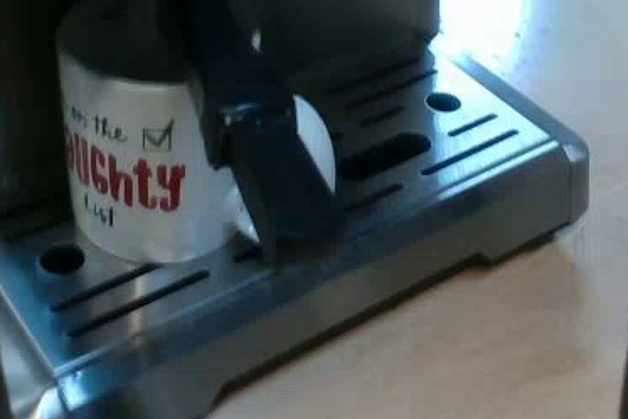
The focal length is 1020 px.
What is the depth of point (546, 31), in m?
0.713
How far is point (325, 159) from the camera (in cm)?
39.8
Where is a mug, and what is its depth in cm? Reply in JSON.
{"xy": [150, 201], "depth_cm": 40.9}
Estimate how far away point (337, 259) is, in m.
0.448
